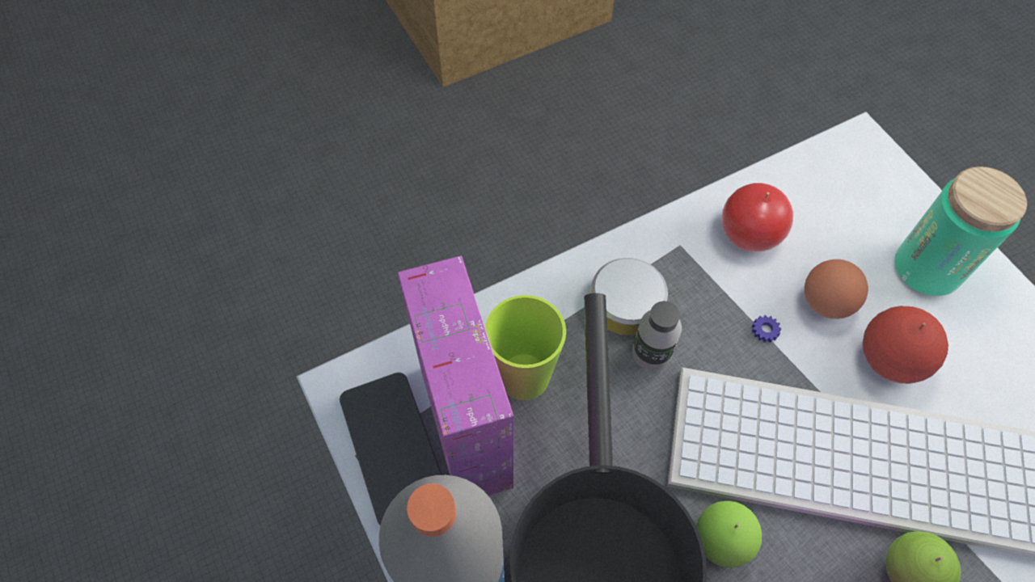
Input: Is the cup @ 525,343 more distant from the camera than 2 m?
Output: No.
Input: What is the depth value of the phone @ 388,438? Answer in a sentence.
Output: The camera is separated from the phone @ 388,438 by 0.860 m.
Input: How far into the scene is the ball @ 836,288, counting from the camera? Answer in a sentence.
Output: The distance from the camera to the ball @ 836,288 comes out to 0.890 m.
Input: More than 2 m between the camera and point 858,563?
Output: No.
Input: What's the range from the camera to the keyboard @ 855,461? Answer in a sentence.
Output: The distance from the camera to the keyboard @ 855,461 is 0.841 m.
